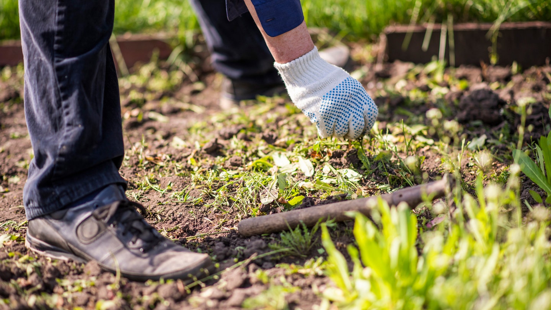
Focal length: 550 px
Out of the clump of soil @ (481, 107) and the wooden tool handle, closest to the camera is the wooden tool handle.
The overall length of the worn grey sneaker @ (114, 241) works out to twenty-seven centimetres.
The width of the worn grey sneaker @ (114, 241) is ten centimetres.
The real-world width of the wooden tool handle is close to three centimetres.
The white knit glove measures ten centimetres across.
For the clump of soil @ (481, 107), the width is nine centimetres.
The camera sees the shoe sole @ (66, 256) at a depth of eighty centimetres.
